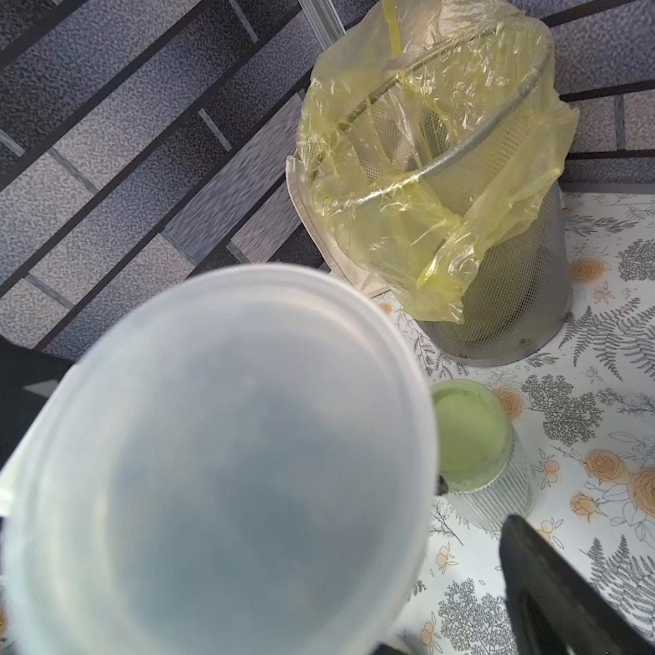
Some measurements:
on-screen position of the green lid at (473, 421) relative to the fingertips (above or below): above
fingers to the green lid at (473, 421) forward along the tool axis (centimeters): 16.2
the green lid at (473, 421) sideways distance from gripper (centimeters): 9.7 right
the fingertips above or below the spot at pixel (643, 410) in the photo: below
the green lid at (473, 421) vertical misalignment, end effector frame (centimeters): 10.0 down
